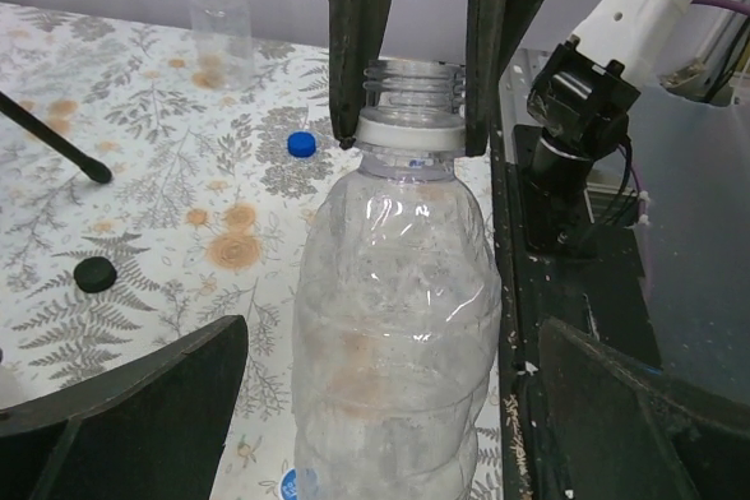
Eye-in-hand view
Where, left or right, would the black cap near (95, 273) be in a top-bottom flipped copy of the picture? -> Left.
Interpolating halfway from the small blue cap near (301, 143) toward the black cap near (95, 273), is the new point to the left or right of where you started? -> Left.
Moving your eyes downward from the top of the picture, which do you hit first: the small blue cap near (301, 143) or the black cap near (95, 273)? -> The small blue cap.
